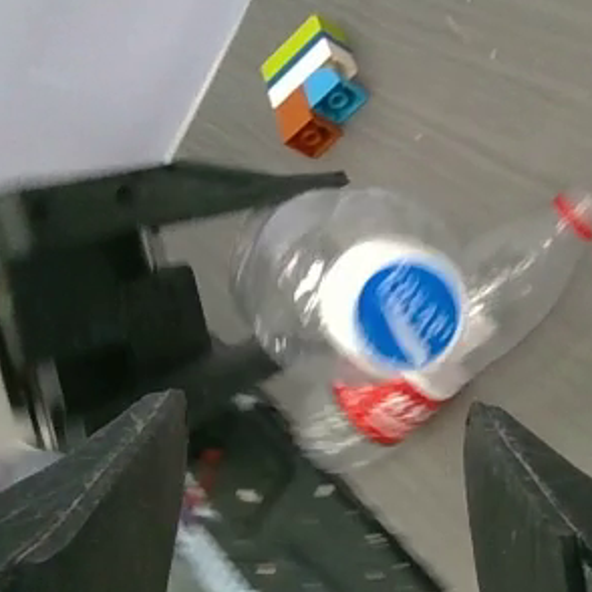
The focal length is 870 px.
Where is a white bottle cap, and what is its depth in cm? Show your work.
Pixel: (393, 299)
Edges: (319, 308), (464, 308)
Span in the image = 464 − 319 = 145 px
Physical span ≈ 3.3 cm
Distance = focal length × physical span / span in the image = 870 × 3.3 / 145 = 19.8 cm
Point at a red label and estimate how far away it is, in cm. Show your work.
Pixel: (387, 409)
Edges: (348, 416), (438, 407)
Span in the image = √((438 − 348)² + (416 − 407)²) = 90 px
Physical span ≈ 5.3 cm
Distance = focal length × physical span / span in the image = 870 × 5.3 / 90 = 51.2 cm
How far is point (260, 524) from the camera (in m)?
0.617
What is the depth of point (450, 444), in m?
0.527
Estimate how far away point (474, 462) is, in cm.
13.3
